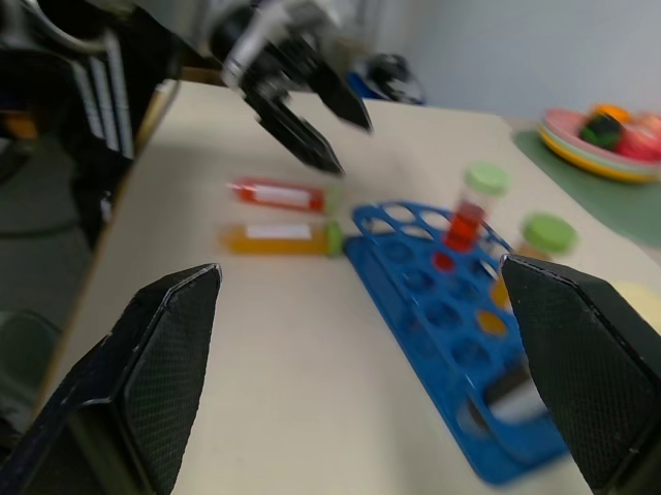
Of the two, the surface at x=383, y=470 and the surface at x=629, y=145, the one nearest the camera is the surface at x=383, y=470.
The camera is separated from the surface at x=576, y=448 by 7 centimeters.
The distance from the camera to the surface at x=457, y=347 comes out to 28 centimeters.
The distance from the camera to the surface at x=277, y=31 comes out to 28 centimeters.
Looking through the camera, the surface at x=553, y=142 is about 65 centimeters away.
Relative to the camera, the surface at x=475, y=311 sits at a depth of 31 centimeters.
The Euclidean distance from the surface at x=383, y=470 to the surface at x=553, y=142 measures 60 centimeters.
